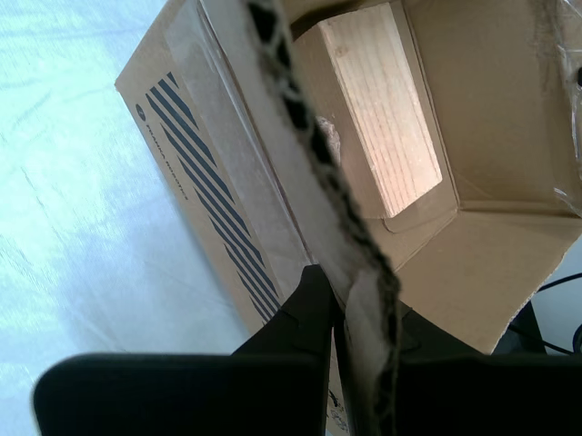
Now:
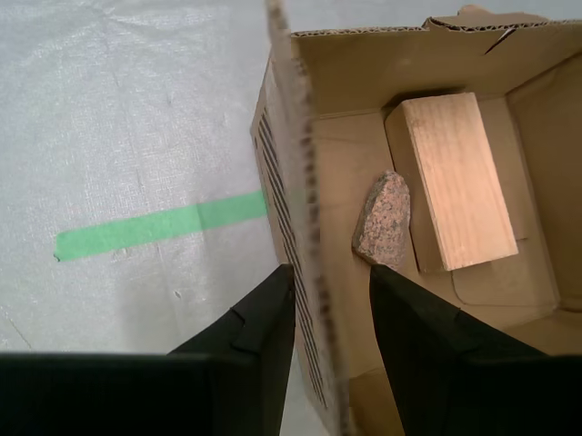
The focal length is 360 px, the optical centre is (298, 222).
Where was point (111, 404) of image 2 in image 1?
on the gripper
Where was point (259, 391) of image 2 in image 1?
on the gripper
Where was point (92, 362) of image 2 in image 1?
on the gripper
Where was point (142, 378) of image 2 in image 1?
on the gripper
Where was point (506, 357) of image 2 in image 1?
on the gripper
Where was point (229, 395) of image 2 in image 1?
on the gripper
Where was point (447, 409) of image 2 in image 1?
on the gripper
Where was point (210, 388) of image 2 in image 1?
on the gripper
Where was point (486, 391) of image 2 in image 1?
on the gripper
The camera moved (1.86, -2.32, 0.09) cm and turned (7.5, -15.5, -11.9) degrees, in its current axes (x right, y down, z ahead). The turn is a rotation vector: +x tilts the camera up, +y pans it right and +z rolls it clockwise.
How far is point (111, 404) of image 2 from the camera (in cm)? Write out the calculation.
In image 1: it moves with the camera, so can't triangulate
Depth ≈ 3.5 cm
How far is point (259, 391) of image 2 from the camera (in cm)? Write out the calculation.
In image 1: it moves with the camera, so can't triangulate
Depth ≈ 5.4 cm
